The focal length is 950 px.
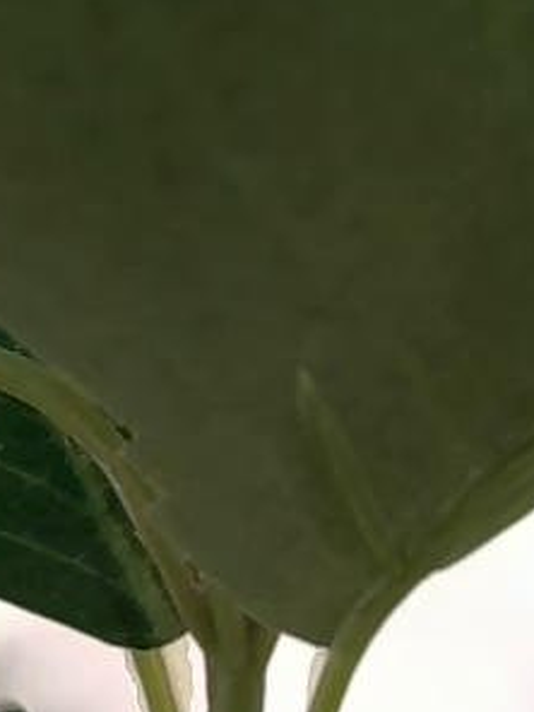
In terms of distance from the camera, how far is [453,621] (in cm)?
47.3

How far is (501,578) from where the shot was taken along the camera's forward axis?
0.487 metres

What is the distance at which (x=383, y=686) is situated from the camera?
1.491ft

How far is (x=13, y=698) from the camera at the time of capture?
53.1 centimetres

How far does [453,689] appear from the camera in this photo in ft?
1.445
